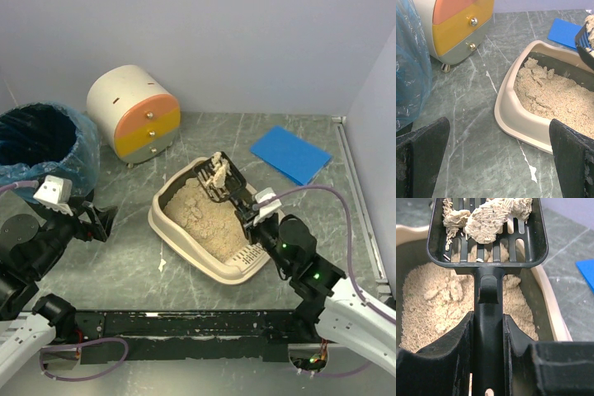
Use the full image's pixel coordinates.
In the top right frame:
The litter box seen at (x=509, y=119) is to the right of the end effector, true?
Yes
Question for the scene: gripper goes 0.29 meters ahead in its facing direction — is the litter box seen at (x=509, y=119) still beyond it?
No
